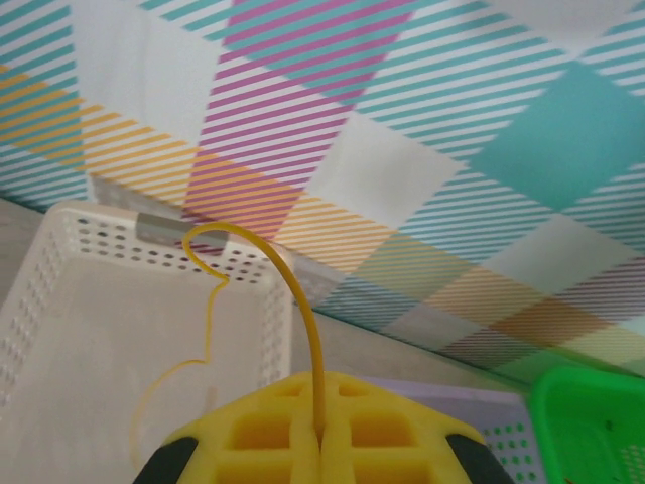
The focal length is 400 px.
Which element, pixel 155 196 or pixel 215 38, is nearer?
pixel 215 38

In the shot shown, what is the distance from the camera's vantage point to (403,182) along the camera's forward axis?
0.965ft

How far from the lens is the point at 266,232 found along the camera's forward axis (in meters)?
0.373

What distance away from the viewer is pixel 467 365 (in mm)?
526

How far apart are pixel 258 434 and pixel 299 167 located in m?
0.247

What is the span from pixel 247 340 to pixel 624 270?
1.142 ft

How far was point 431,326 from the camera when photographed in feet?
1.538

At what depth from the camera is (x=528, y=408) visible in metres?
0.401

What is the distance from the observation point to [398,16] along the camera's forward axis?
7.97 inches

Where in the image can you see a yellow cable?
(308,322)

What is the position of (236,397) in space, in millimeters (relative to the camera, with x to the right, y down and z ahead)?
(-76, 147, 375)

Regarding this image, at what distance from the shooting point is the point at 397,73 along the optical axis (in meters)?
0.227

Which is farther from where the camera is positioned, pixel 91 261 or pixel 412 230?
pixel 91 261

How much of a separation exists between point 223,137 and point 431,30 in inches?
6.16

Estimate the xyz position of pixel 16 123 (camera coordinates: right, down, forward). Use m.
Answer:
(-0.239, -0.095, 0.311)

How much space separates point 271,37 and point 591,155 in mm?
210

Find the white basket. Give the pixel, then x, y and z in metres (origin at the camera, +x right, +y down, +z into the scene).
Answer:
(71, 332), at (-0.217, 0.078, 0.346)

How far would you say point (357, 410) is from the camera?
0.071 metres

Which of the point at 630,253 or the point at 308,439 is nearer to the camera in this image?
the point at 308,439
